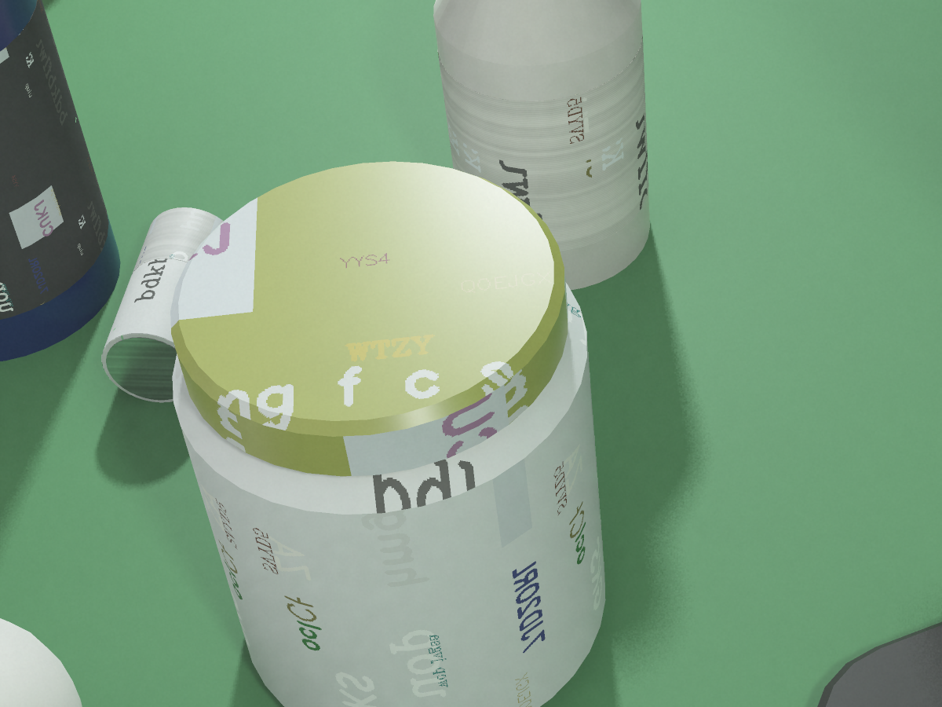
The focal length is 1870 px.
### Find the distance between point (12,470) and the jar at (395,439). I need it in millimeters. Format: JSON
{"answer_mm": 179}

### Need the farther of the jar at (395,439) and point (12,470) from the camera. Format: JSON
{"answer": "point (12,470)"}

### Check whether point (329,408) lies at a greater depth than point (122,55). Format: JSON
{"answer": false}

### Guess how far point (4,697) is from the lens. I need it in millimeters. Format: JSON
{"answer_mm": 374}

